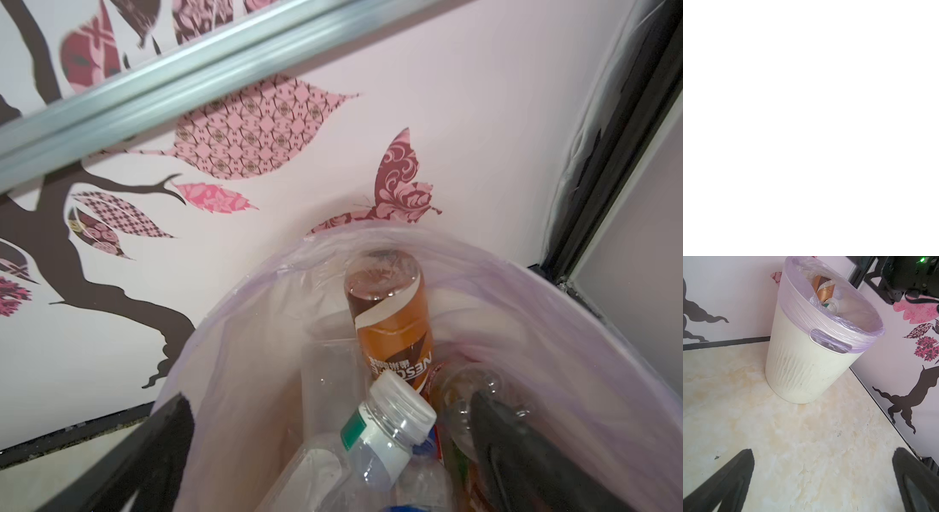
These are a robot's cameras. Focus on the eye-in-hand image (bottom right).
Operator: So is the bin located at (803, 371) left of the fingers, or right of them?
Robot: left
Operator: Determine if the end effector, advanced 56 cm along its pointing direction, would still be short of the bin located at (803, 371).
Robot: no
